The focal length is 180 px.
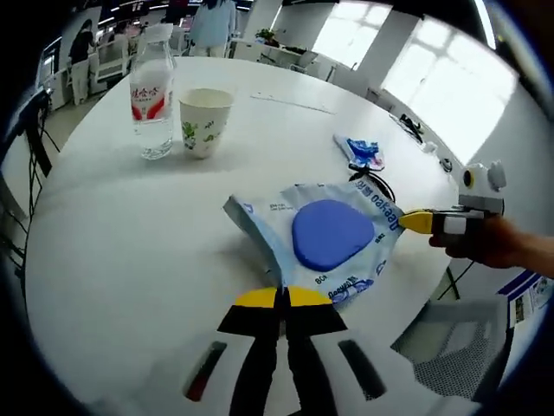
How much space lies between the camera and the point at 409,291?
0.700 ft

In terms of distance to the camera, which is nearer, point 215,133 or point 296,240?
point 296,240

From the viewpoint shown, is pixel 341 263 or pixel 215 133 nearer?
pixel 341 263

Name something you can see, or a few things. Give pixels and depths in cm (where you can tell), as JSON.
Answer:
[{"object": "water bottle", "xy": [151, 100]}, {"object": "white table", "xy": [130, 243], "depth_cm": 13.3}, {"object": "pale blue wipes pack", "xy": [275, 218], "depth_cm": 15.9}, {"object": "paper cup", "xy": [203, 121], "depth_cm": 17.9}]

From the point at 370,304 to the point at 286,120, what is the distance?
38.4 cm

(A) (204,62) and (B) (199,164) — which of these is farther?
(A) (204,62)

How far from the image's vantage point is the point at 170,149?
8.63 inches

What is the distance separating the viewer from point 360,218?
196 mm

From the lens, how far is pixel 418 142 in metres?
1.083

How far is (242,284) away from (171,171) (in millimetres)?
163

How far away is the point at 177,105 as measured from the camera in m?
0.292

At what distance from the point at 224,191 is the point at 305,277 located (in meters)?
0.137

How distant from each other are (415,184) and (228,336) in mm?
616

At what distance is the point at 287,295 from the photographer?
100 mm

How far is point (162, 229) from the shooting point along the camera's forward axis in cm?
15.6

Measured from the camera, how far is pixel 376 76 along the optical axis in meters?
2.123

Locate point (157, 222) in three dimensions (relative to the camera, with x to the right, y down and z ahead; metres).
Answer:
(-0.130, 0.017, 0.158)

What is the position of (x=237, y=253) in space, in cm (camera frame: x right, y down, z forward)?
(-4.4, 4.7, 17.3)
